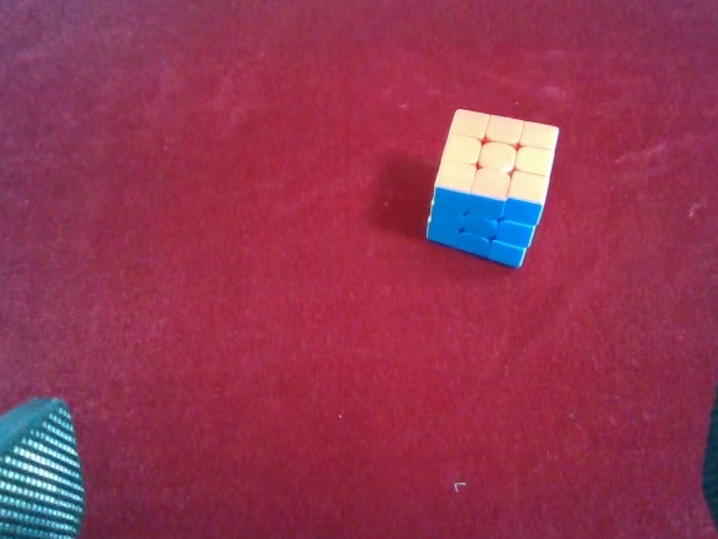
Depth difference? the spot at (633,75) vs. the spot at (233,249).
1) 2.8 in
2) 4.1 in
1) 2.8 in
